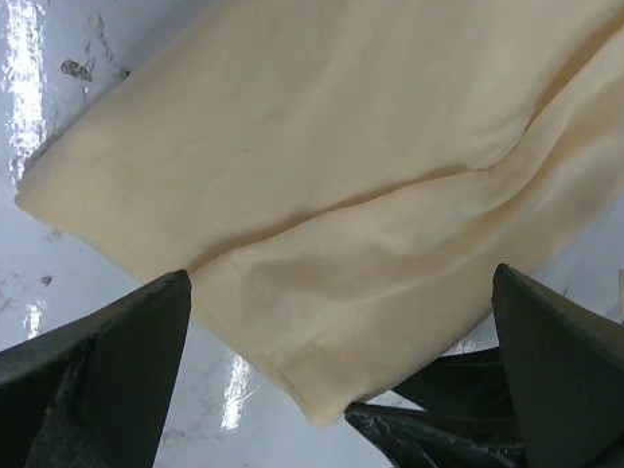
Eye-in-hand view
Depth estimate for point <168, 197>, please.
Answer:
around 8.9 inches
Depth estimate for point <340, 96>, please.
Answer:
around 8.7 inches
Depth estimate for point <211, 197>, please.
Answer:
around 9.1 inches
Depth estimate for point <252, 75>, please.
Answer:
around 8.1 inches
